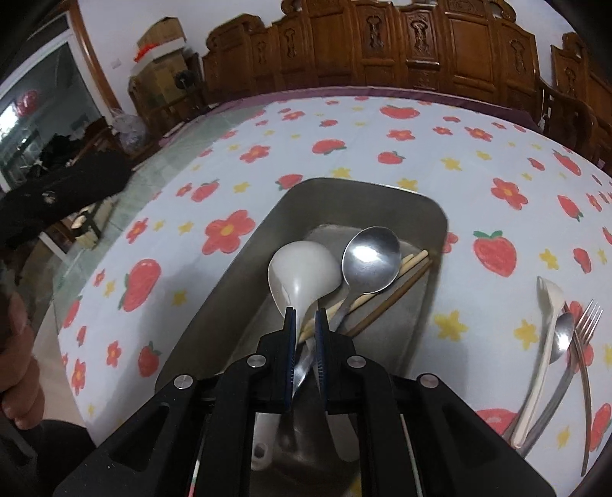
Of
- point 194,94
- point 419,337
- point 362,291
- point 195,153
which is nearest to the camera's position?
point 419,337

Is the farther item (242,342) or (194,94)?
(194,94)

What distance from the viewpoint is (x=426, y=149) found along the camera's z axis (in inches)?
10.70

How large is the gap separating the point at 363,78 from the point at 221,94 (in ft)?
3.46

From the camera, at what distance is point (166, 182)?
41.4 cm

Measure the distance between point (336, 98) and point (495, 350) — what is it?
0.59 meters

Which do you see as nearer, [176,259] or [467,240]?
[467,240]

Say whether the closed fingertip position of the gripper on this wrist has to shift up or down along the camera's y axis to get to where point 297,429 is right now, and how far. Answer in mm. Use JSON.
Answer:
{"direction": "down", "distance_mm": 75}

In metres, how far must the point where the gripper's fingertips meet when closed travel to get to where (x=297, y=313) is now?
0.02

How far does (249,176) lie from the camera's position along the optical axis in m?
0.32

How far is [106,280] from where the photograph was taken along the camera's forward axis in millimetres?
275

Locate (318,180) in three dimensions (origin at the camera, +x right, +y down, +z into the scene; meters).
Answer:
(0.011, -0.063, 0.183)

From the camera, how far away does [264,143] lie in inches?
15.20

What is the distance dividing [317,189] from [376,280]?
87 millimetres

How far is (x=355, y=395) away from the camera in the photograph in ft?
0.22

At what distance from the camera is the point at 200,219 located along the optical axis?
0.29m

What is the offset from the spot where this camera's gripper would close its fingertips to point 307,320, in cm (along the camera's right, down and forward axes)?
(0.1, 0.5, 2.6)

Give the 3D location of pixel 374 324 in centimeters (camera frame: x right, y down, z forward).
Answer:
(4.9, 4.7, 15.6)

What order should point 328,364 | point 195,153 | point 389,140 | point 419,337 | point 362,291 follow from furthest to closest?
point 195,153, point 389,140, point 362,291, point 419,337, point 328,364

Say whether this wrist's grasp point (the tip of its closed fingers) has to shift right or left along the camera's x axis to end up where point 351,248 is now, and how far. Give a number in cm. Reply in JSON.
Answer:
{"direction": "right", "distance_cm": 3.3}

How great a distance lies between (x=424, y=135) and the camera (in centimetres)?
29.6

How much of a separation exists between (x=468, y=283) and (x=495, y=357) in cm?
6.4

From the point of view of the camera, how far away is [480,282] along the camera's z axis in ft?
0.49

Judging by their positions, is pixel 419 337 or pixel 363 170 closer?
pixel 419 337

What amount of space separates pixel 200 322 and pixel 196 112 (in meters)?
1.82

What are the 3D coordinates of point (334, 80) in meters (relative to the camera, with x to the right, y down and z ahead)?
(0.152, -0.918, 0.963)
